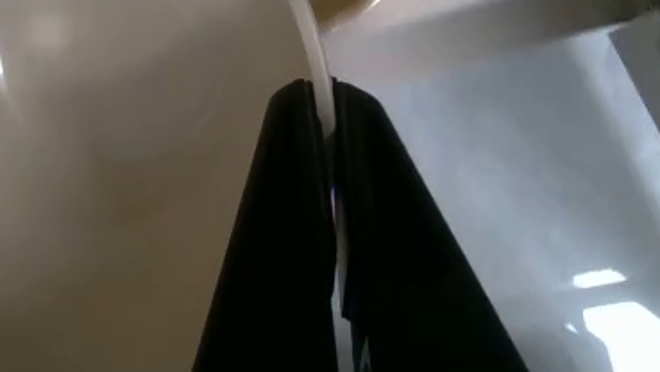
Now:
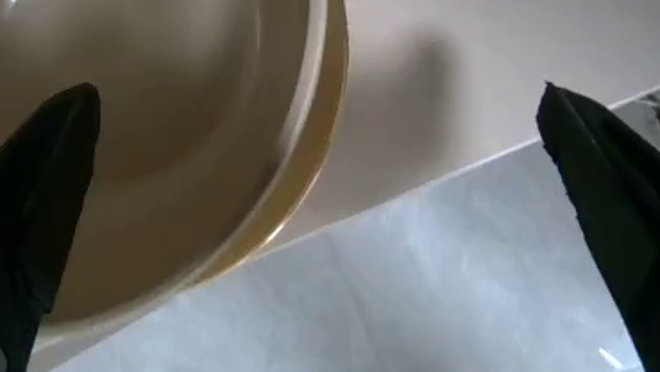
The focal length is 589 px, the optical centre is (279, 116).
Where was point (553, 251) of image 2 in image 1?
[540, 166]
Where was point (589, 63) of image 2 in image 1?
out of view
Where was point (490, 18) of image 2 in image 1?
out of view
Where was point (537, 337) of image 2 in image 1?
[511, 240]
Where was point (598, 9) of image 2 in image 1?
out of view
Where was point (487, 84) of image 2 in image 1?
out of view
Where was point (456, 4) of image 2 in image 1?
out of view
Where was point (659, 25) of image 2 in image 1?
out of view
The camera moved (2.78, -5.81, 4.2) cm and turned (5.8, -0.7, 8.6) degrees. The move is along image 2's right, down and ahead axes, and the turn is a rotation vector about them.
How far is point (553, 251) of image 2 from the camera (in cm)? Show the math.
Match in image 1: (540, 166)
Lens distortion: small
Without the rotation = (540, 166) rotated by (-5.8, 0.7, -8.6) degrees = (561, 186)
Shift in y = 186 - 251 = -65 px
Pixels from centre = 186 - 116 = 70 px
Depth = (focal length * move down - pixels from centre * move ahead) / shift = (589 * (-5.81) - 70 * 4.2) / (-65) = (-3422.09 - 294) / (-65) = -3716.09 / (-65) = 57.2 cm
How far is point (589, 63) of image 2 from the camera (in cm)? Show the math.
Match in image 1: out of view, so can't triangulate
Depth: about 17.4 cm
